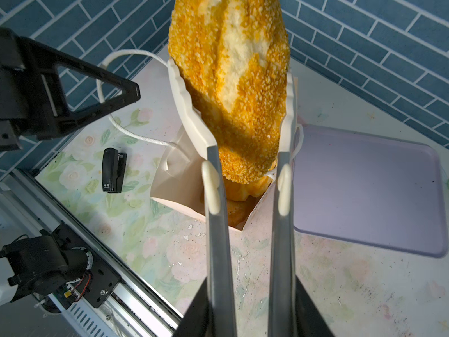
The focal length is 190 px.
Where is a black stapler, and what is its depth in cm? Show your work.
Position in the image: (113, 170)
Edges: (110, 193), (115, 149)
Size in the image = √((115 − 110)² + (193 − 149)²) = 44 px
Actual size ≈ 10.3 cm
Depth = focal length × actual size ÷ size in the image = 190 × 10.3 ÷ 44 = 44.5 cm
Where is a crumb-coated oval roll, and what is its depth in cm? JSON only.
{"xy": [237, 87], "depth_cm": 12.7}
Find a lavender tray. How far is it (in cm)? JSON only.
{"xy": [368, 189], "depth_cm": 48.9}
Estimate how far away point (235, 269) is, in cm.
44.1
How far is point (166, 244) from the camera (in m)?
0.456
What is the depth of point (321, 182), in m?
0.492
